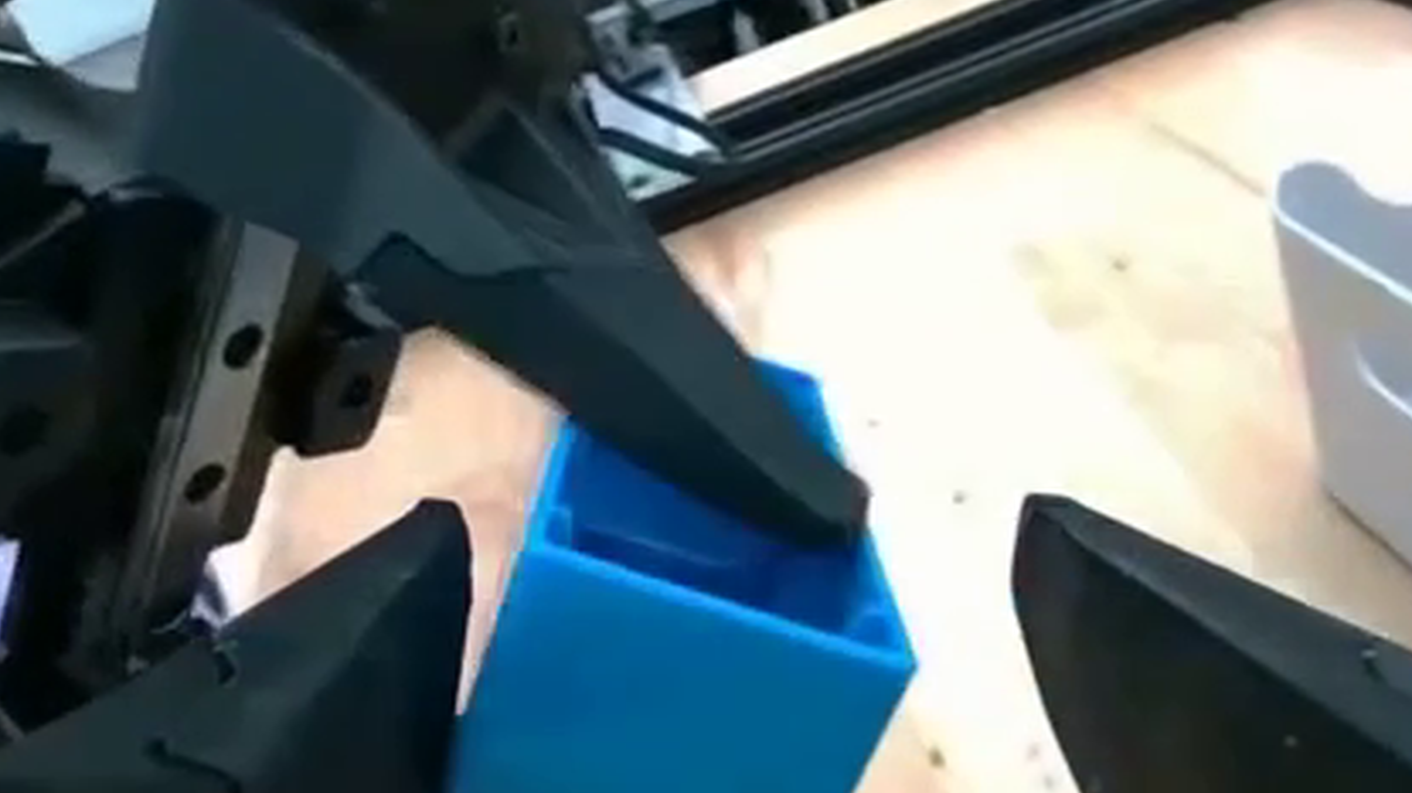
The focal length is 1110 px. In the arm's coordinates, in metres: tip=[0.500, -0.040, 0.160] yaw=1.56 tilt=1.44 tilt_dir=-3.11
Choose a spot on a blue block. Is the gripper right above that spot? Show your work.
Blue block: at (678, 648)
Spot straight below the gripper: (737, 538)
Error right in the picture ≈ -0.005 m
Error up in the picture ≈ -0.020 m
Picture right, in the arm's axes = (cos(yaw), sin(yaw)) = (cos(1.56), sin(1.56)) = (0.011, 1.000)
Picture up, in the arm's axes = (-sin(yaw), cos(yaw)) = (-1.000, 0.011)
Move = error right × picture right + error up × picture up = -0.005 × (0.011, 1.000) + (-0.020) × (-1.000, 0.011) = (0.020, -0.005) m
Target = tip + move = (0.500, -0.040) + (0.020, -0.005) = (0.520, -0.045) m
Distance to move = √(0.020² + (-0.005)²) = 0.021 m
Lined up (within 0.02 m)? 0.021 ≥ 0.02, so no
